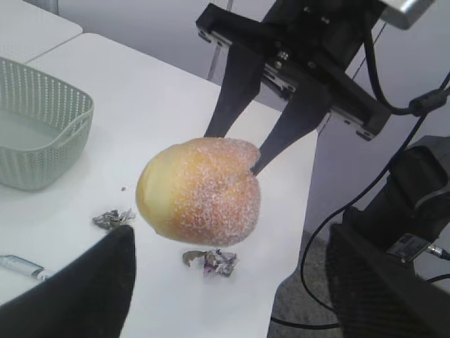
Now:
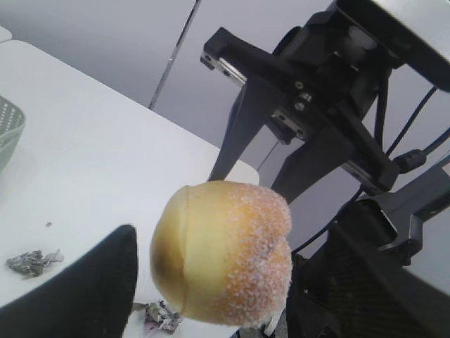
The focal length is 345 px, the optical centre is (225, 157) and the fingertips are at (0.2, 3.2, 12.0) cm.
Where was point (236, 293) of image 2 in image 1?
[183, 215]
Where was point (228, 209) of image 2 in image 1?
[181, 156]
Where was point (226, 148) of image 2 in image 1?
[218, 109]
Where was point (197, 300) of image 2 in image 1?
[157, 220]
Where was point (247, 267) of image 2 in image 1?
[191, 197]
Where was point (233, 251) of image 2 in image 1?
[178, 185]
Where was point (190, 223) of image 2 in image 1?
[152, 168]
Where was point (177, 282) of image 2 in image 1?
[145, 210]
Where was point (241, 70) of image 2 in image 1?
[230, 39]
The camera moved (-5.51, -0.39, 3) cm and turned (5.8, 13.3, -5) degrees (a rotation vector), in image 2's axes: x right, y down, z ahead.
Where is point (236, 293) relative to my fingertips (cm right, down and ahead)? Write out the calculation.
Match in image 1: (183, 215)
Lens distortion: small
Corrected for the turn = (183, 215) rotated by (-5.8, -13.3, 5) degrees = (89, 249)
Parallax in x = 89 - 236 = -147 px
Pixels from centre = 89 - 225 = -136 px
Depth = (focal length * move right - pixels from centre * move ahead) / parallax = (345 * (-5.51) - (-136) * 3) / (-147) = (-1900.95 - (-408)) / (-147) = -1492.95 / (-147) = 10.2 cm
Right of the camera = (x - centre x) * depth / focal length = (236 - 225) * 10.2 / 345 = 0.3 cm
Down from the camera = (y - centre y) * depth / focal length = (293 - 157) * 10.2 / 345 = 4.0 cm
From the fingertips = (right, down, depth) - fingertips = (0.3, 4.0, 10.2) - (0.2, 3.2, 12.0) = (0.1, 0.8, -1.8) cm
Between the fingers? yes
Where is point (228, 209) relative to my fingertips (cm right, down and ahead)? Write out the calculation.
Match in image 1: (181, 156)
Lens distortion: small
Corrected for the turn = (181, 156) rotated by (-5.8, -13.3, 5) degrees = (94, 184)
Parallax in x = 94 - 228 = -134 px
Pixels from centre = 94 - 225 = -131 px
Depth = (focal length * move right - pixels from centre * move ahead) / parallax = (345 * (-5.51) - (-131) * 3) / (-134) = (-1900.95 - (-393)) / (-134) = -1507.95 / (-134) = 11.3 cm
Right of the camera = (x - centre x) * depth / focal length = (228 - 225) * 11.3 / 345 = 0.1 cm
Down from the camera = (y - centre y) * depth / focal length = (209 - 157) * 11.3 / 345 = 1.7 cm
From the fingertips = (right, down, depth) - fingertips = (0.1, 1.7, 11.3) - (0.2, 3.2, 12.0) = (-0.1, -1.5, -0.7) cm
Between the fingers? maybe
